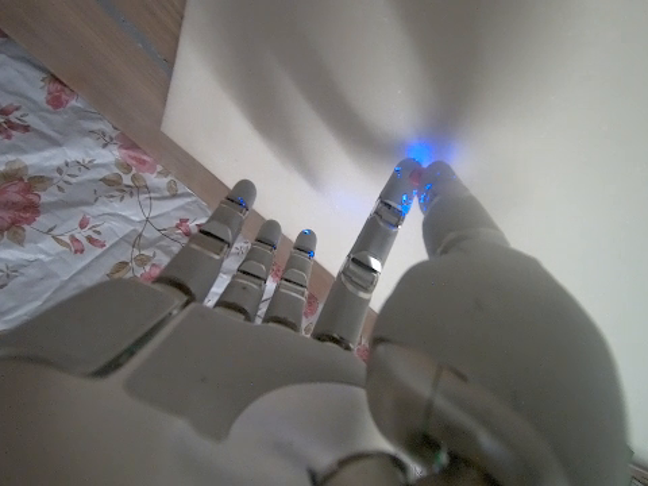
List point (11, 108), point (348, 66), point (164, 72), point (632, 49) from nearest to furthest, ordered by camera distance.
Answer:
1. point (632, 49)
2. point (348, 66)
3. point (164, 72)
4. point (11, 108)

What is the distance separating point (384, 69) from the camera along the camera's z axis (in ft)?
0.401

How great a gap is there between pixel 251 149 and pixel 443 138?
5.67 inches

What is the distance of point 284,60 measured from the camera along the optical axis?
146 millimetres

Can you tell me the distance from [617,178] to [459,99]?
0.061 m

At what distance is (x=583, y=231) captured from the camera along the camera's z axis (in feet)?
0.433

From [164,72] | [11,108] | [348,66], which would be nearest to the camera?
[348,66]

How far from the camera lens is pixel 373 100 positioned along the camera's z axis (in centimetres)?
13.7

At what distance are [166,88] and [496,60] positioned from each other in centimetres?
25.1

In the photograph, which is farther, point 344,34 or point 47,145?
point 47,145

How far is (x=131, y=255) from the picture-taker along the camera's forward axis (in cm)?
44.7

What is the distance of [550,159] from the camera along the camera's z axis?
11.5cm

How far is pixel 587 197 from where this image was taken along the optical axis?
0.391 ft

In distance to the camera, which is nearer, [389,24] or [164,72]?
[389,24]

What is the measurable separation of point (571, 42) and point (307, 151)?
13.4 cm

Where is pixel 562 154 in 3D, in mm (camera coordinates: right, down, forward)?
(87, -30, 112)

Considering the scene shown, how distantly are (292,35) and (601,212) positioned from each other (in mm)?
144

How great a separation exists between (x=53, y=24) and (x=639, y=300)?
0.461m

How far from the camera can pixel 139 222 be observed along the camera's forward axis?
1.481 feet

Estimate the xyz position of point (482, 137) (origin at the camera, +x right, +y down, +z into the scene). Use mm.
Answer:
(64, -39, 123)

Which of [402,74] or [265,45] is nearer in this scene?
[402,74]

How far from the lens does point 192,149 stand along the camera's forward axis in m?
0.285

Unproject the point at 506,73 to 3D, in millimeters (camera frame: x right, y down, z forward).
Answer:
(60, -51, 101)
